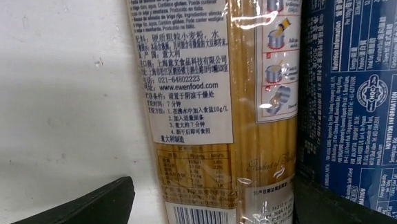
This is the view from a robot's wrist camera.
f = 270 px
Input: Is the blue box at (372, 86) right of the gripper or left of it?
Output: right
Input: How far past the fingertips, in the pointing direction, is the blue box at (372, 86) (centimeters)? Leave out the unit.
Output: 0.6
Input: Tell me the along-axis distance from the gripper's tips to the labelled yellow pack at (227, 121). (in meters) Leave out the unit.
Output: 0.007
